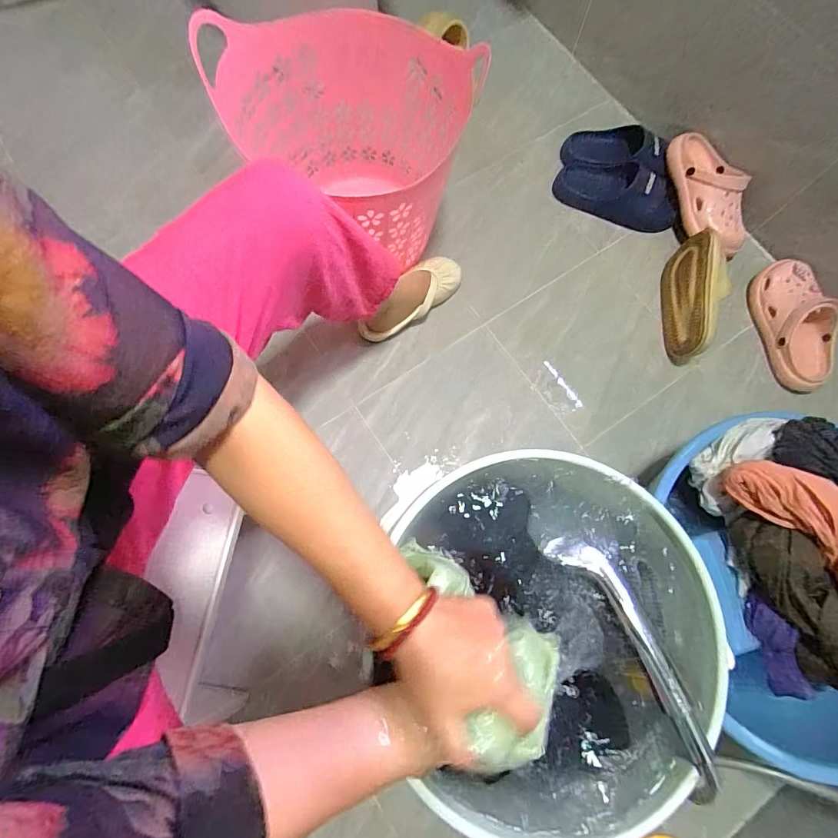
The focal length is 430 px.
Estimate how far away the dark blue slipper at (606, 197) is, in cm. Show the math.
Opposite edges: (559, 170), (677, 215)
Actual size across the view ≈ 28.1 cm
Size in pixels = √((677 - 559)² + (215 - 170)²) = 126 px
Distance from the camera = focal length · actual size / size in pixels = 430 · 28.1 / 126 = 95.9 cm
